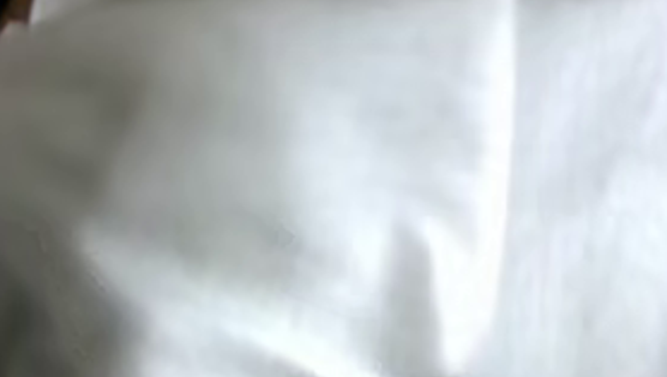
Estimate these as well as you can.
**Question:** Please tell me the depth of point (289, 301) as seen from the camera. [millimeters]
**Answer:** roughly 129 mm

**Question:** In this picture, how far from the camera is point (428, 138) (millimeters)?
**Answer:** roughly 118 mm

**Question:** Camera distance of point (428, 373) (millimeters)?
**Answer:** roughly 106 mm

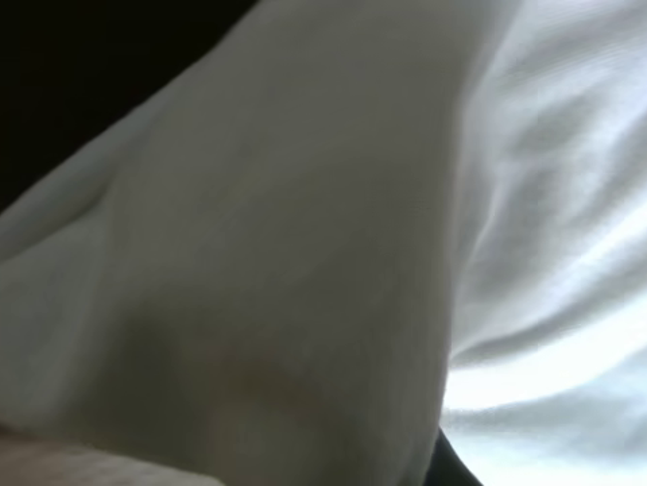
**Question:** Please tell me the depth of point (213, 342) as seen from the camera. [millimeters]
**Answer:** roughly 88 mm

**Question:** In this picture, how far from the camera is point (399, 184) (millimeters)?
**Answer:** roughly 91 mm

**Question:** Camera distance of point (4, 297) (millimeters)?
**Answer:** roughly 77 mm

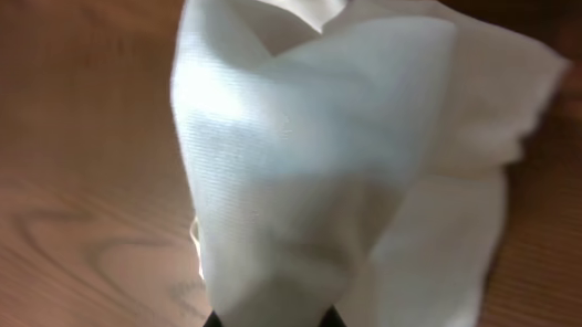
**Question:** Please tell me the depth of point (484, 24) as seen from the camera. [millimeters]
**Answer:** roughly 227 mm

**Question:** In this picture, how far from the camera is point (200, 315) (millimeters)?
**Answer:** roughly 322 mm

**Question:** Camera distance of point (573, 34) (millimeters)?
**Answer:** roughly 219 mm

